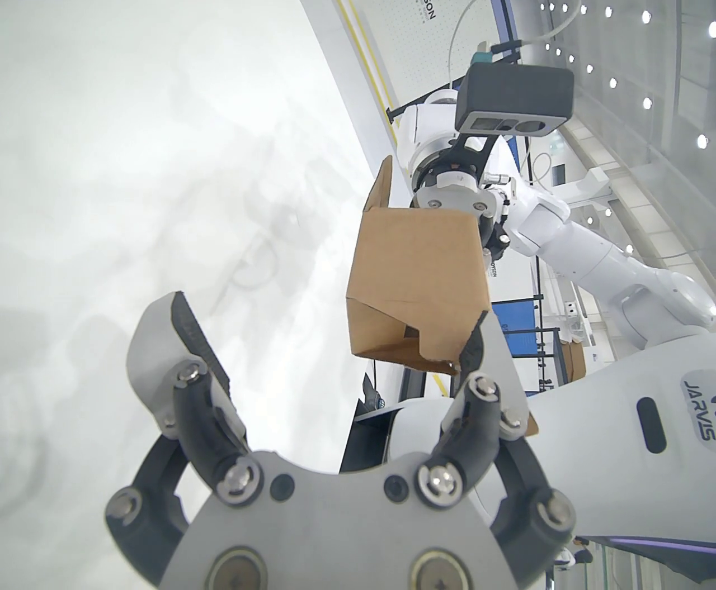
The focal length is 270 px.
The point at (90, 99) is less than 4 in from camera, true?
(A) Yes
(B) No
B
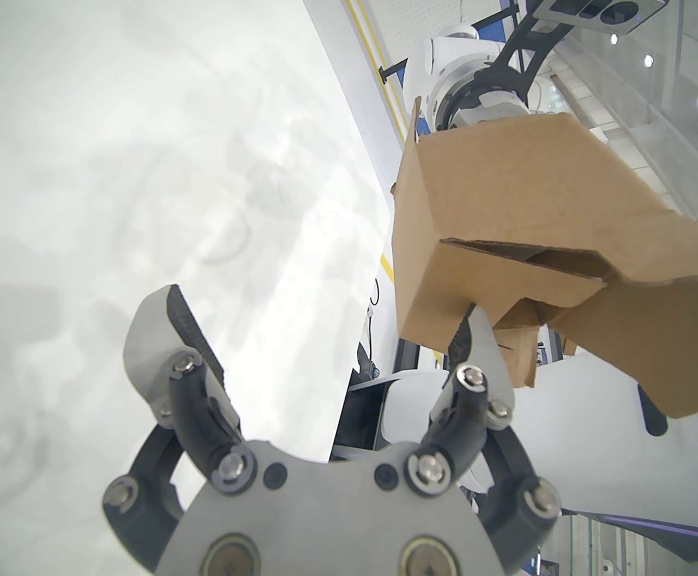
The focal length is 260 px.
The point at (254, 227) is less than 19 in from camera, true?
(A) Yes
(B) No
A
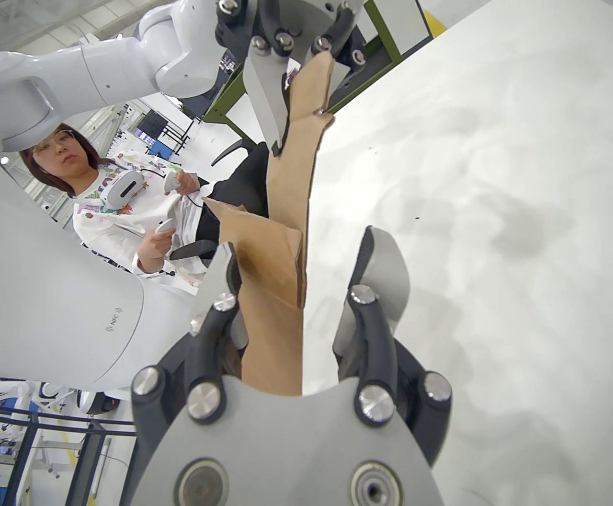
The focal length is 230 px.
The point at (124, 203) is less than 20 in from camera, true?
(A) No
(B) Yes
A
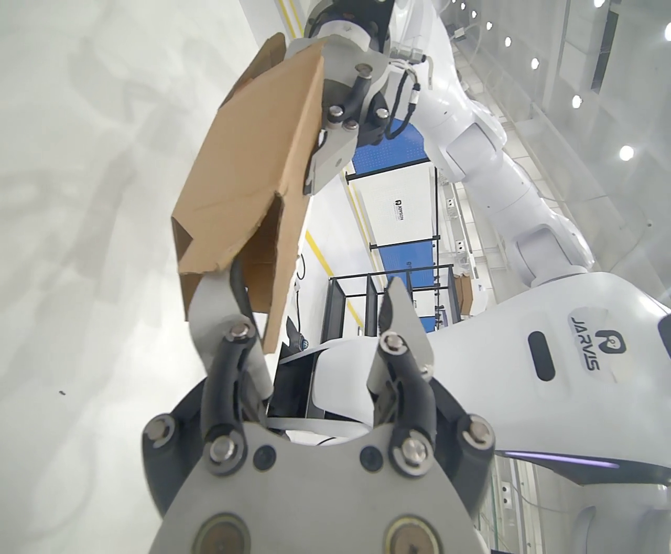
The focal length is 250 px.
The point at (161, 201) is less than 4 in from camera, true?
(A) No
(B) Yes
A
